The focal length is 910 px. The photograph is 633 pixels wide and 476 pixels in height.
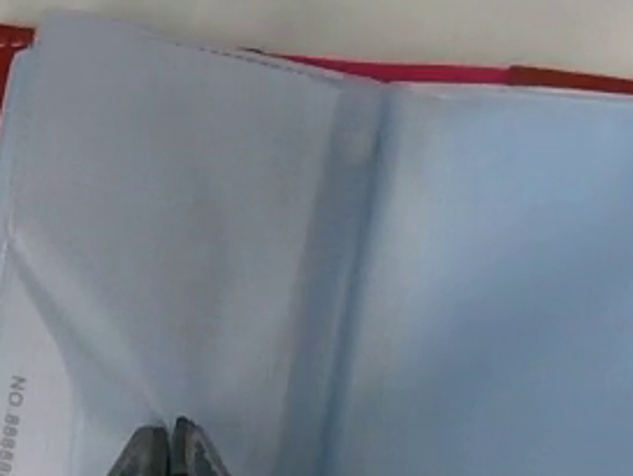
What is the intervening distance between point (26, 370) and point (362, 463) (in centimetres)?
6.4

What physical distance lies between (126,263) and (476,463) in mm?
70

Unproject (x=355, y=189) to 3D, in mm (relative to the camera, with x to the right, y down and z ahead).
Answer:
(7, -8, 165)

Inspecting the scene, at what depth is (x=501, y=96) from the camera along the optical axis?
0.542 feet

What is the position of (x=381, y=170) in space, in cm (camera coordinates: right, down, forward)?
(1.1, -1.2, 16.5)

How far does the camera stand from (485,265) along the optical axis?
0.527ft

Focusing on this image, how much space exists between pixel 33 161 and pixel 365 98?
0.062 metres

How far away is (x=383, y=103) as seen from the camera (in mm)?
167

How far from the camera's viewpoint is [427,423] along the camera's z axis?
15.8 centimetres

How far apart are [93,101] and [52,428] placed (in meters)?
0.061

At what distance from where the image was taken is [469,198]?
0.532ft

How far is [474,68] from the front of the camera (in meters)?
0.173

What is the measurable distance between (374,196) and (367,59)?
0.089 ft

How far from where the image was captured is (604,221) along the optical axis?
16.1 cm

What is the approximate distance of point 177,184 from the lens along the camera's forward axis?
164mm

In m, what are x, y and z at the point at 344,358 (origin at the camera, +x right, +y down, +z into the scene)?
(0.005, 0.021, 0.160)

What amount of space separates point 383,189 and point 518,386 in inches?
1.61

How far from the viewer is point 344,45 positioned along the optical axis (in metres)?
0.175
